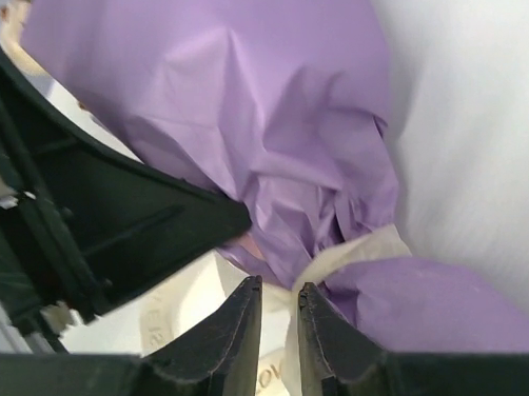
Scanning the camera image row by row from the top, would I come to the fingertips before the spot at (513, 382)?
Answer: yes
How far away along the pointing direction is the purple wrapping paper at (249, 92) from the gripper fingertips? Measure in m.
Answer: 0.059 m
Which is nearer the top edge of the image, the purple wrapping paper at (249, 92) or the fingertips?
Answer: the purple wrapping paper at (249, 92)
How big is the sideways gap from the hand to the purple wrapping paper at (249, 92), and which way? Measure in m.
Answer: left by 0.011 m
